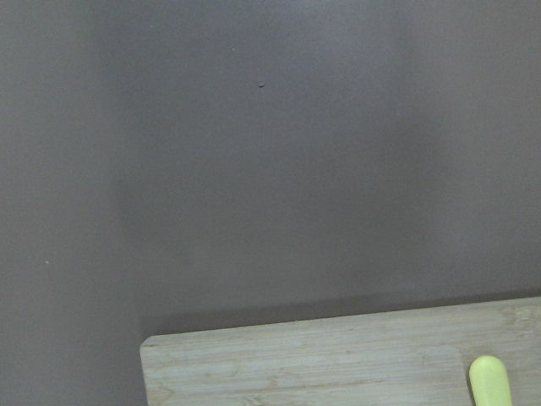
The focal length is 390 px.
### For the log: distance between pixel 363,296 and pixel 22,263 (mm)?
252mm

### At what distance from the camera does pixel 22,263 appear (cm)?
29.3cm

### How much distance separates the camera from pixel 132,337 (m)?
0.287m

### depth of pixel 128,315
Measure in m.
0.287m

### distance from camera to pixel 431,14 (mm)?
256mm

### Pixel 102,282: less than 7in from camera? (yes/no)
no

